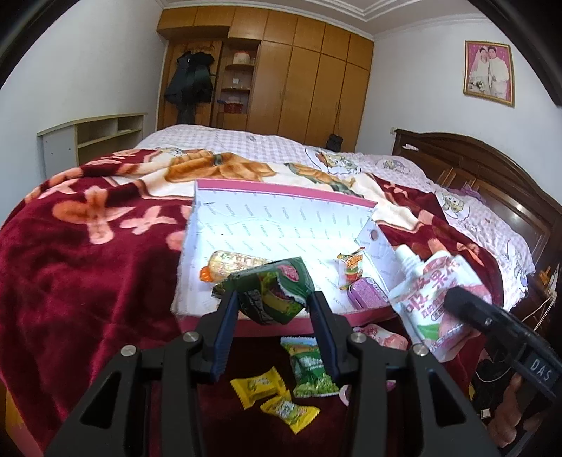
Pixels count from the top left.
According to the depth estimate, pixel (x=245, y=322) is 175 mm from the camera.
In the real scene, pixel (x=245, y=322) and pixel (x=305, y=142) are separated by 2960 mm, point to point.
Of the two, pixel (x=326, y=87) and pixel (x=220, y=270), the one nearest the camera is pixel (x=220, y=270).
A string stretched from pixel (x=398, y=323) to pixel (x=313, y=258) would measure 160 mm.
